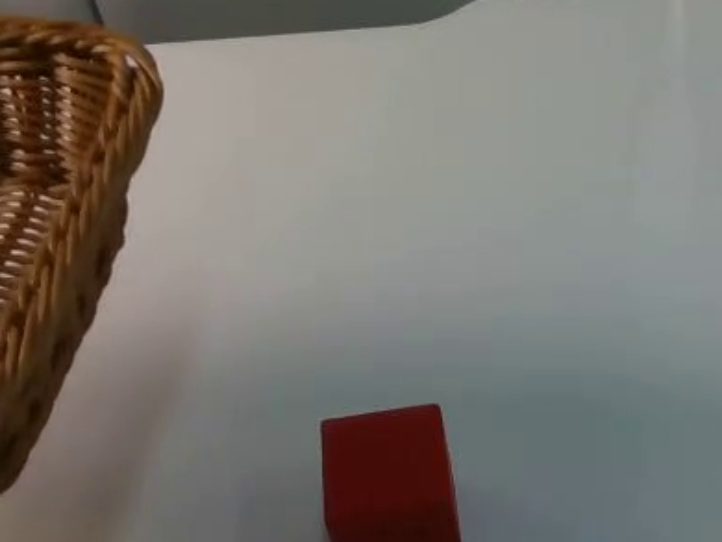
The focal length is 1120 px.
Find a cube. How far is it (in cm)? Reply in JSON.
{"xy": [393, 494], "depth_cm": 42.3}
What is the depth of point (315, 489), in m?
0.49
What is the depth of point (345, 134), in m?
0.67
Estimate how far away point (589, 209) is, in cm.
60.2
